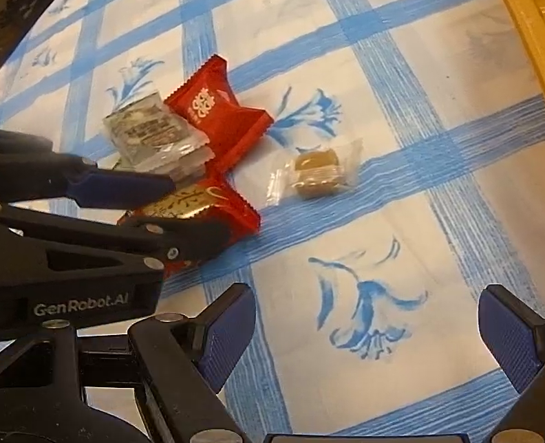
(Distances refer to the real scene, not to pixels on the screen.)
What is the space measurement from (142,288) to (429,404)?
0.113 metres

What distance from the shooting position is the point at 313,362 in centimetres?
21.0

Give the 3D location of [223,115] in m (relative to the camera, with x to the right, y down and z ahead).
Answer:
(-0.027, -0.056, 0.275)

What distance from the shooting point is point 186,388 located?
75 mm

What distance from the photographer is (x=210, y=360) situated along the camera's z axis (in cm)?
10.2

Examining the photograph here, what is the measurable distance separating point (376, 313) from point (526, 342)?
0.380 ft

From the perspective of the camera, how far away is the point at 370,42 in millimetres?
296

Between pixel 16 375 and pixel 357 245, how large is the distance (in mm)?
173

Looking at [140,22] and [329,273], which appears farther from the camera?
[140,22]

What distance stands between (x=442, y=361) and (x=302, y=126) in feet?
0.493

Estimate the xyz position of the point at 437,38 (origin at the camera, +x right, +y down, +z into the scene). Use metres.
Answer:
(0.095, -0.108, 0.278)

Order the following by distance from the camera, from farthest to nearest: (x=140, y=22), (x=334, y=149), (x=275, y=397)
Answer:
(x=140, y=22), (x=334, y=149), (x=275, y=397)

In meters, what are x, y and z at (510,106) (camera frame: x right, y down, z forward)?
(0.119, -0.057, 0.235)

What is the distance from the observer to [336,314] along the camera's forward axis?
217 mm

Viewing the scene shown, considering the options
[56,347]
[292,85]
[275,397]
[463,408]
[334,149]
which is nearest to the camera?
[56,347]

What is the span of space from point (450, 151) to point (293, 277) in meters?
0.096

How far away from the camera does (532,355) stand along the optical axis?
9.0cm

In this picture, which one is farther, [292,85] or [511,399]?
[292,85]

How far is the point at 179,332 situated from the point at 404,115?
19.6cm

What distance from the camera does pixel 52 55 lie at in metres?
0.465

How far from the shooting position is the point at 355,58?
0.293 metres

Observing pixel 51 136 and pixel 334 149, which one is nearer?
pixel 334 149

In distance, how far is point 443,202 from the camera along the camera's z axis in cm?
22.3
